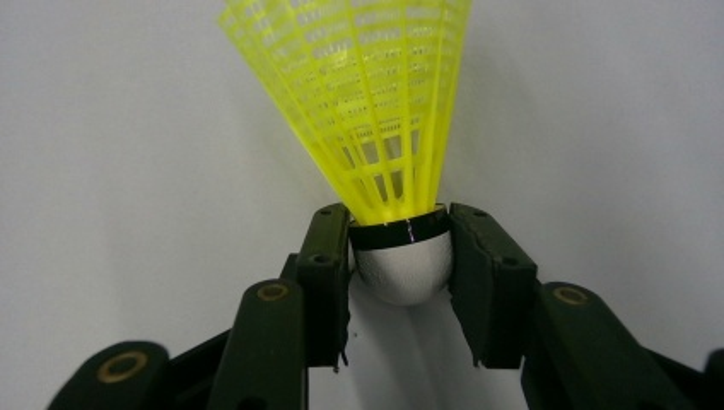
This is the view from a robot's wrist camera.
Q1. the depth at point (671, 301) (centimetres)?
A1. about 10.2 cm

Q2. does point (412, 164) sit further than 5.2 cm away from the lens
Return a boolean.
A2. true

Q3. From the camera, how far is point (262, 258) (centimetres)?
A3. about 11.2 cm

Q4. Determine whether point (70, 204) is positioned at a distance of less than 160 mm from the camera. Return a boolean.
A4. true

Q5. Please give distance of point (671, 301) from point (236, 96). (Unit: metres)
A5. about 0.144 m

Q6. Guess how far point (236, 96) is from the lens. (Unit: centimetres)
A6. about 12.3 cm

